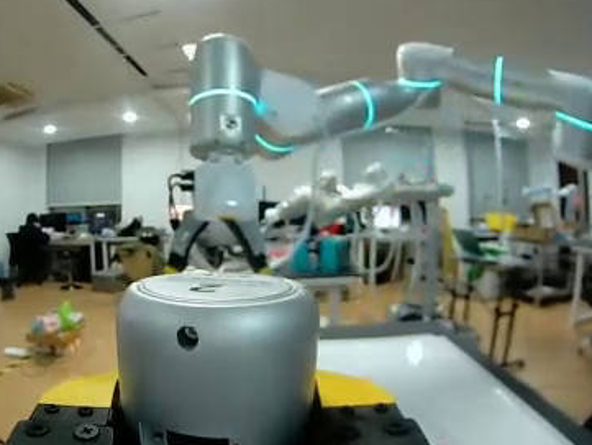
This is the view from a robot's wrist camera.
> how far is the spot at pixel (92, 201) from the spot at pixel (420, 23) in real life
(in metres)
5.06 meters
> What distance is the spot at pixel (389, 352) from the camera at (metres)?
Roughly 0.65 meters from the viewpoint.
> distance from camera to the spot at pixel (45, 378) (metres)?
About 1.64 meters.
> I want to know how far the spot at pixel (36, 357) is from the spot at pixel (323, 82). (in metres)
4.06 meters
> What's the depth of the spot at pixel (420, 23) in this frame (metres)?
Looks like 2.56 meters.
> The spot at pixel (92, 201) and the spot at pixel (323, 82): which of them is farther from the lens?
That would be the spot at pixel (92, 201).
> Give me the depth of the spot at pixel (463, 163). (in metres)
About 4.48 meters from the camera.
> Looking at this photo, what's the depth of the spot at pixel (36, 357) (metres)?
It's roughly 1.89 meters from the lens.
